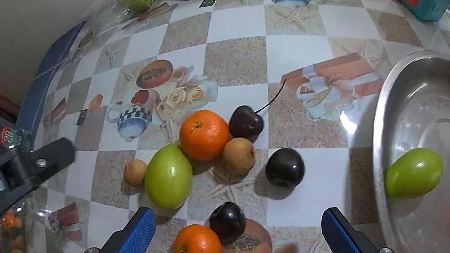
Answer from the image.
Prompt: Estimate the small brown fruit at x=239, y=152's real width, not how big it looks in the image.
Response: Approx. 24 millimetres.

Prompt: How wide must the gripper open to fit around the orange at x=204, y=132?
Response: Approx. 37 millimetres.

